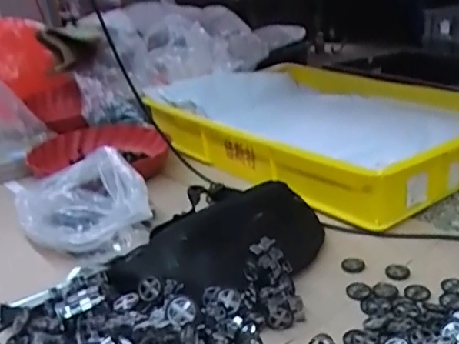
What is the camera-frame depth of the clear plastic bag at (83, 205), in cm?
77.1
